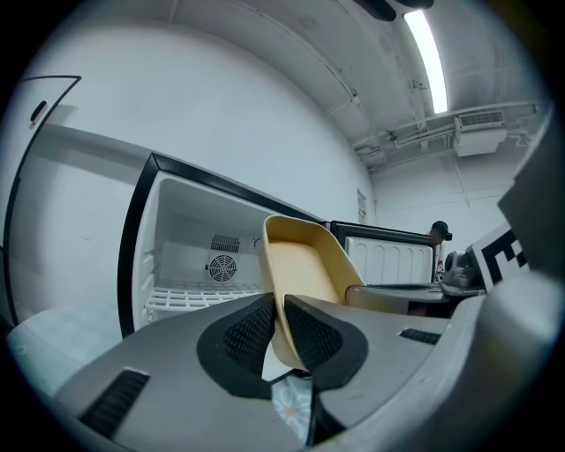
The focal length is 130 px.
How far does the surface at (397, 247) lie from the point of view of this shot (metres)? 0.317 metres.
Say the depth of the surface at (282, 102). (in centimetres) 96.0 centimetres.
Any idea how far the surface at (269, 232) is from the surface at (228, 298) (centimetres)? 20.6 centimetres.
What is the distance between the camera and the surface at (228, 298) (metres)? 0.258 metres.
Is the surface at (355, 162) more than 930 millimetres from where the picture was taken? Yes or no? Yes.
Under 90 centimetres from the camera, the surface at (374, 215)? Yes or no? No.
